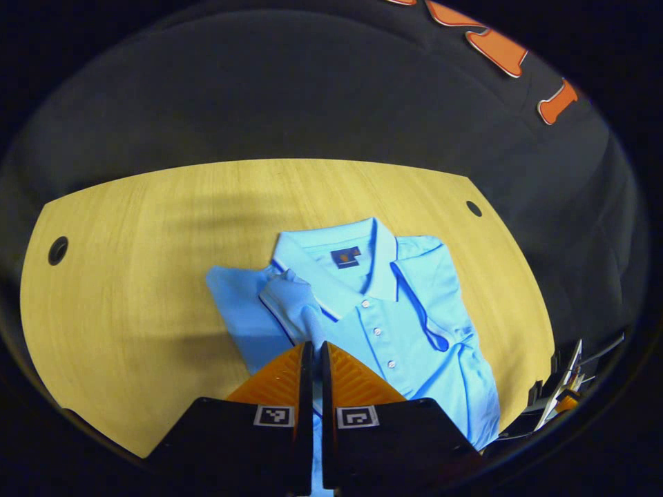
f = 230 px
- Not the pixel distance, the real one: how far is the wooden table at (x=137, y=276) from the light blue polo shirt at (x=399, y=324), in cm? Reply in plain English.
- The vector from the wooden table at (x=137, y=276) to the light blue polo shirt at (x=399, y=324) has a length of 32.0 centimeters.
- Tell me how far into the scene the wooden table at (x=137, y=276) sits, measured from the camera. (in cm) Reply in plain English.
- In this image, the depth of the wooden table at (x=137, y=276) is roughly 18.0 centimeters.
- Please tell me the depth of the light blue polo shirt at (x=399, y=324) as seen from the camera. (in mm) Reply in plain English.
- Relative to the camera, the light blue polo shirt at (x=399, y=324) sits at a depth of 242 millimeters.
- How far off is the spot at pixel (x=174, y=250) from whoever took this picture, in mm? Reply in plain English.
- The camera is separated from the spot at pixel (x=174, y=250) by 214 millimeters.
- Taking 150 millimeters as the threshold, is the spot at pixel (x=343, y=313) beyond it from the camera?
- yes
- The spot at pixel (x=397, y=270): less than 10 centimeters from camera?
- no
